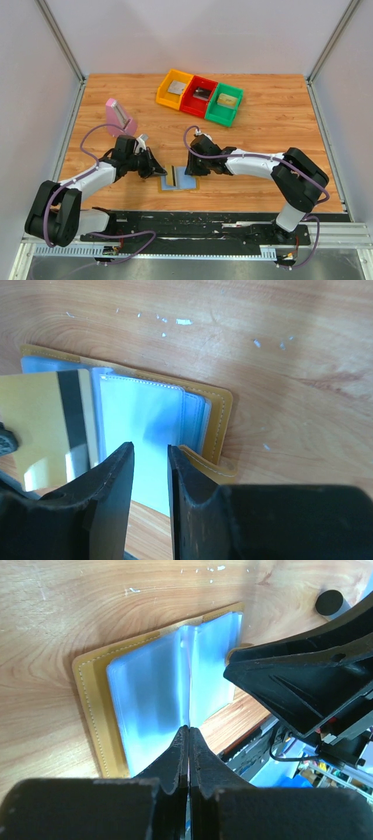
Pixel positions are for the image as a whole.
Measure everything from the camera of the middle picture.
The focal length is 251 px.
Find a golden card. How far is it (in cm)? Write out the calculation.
Pixel: (34, 426)
Endpoints: (14, 433), (94, 423)
Size in the image = sqrt((94 - 14)^2 + (433 - 423)^2) = 81 px
True size: about 4.9 cm
Depth = focal length * true size / size in the image = 251 * 4.9 / 81 = 15.2 cm
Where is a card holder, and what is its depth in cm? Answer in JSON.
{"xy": [148, 412], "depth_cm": 15.0}
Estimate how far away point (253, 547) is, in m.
0.029
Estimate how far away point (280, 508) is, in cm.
3.2
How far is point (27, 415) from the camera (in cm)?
15.3
